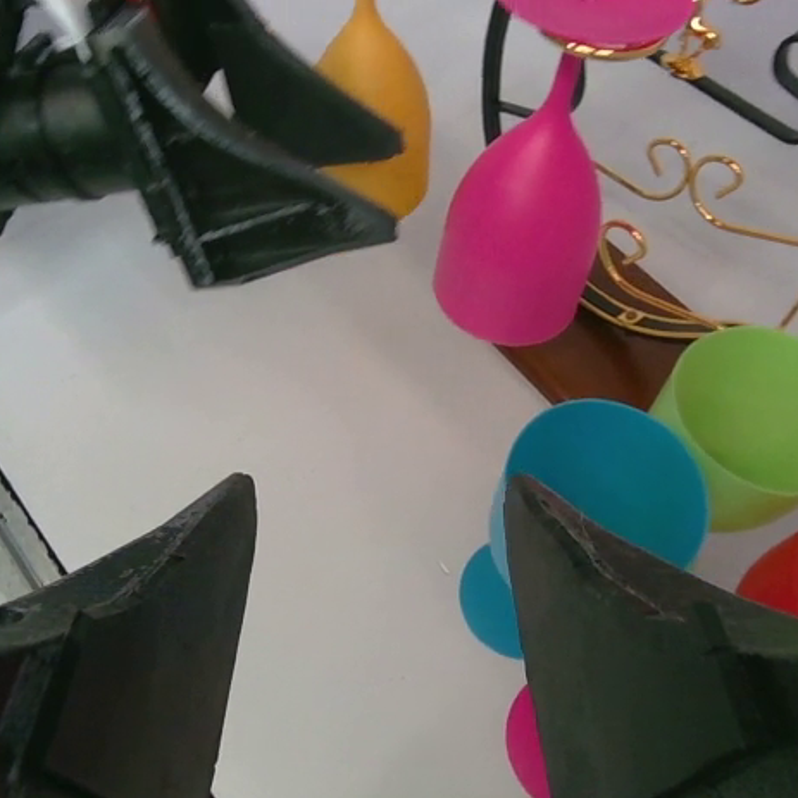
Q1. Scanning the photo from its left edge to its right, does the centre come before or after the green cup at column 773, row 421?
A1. before

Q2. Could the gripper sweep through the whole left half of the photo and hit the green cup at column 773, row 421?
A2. no

